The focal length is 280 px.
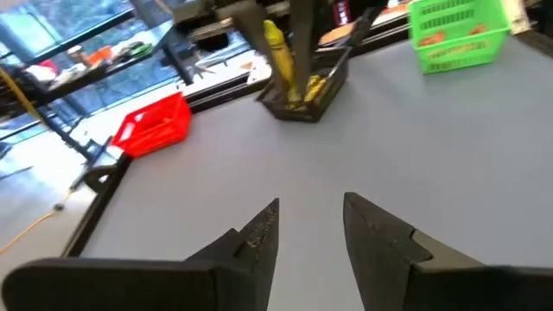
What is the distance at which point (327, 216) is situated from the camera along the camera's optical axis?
0.323 meters

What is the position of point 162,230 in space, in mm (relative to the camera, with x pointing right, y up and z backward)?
(-172, -106, -410)

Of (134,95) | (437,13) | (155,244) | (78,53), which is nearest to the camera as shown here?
(155,244)

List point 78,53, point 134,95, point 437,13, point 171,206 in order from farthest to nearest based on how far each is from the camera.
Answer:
point 134,95 → point 78,53 → point 437,13 → point 171,206

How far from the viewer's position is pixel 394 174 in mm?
330

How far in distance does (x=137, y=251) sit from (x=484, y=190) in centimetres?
43.7

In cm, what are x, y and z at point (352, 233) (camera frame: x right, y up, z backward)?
(2.4, -2.4, -8.9)

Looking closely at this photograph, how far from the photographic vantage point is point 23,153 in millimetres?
3256

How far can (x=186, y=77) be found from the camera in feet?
7.402

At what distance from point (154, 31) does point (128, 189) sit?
207.9 centimetres

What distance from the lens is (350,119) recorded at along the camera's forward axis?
1.403 feet

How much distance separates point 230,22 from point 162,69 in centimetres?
335.4

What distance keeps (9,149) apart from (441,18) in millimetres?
4440

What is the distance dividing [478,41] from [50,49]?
12.444 ft

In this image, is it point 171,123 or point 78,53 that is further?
point 78,53

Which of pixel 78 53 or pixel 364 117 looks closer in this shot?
pixel 364 117

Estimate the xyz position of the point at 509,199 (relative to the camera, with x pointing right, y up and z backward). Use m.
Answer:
(0.218, -0.040, -0.261)

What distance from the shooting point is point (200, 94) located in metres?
0.662

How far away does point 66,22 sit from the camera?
2.800 metres

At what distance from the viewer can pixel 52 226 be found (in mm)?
2181

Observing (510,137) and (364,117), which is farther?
(364,117)

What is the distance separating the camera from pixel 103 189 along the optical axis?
52.9 cm

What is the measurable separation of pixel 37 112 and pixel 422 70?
250.3 cm
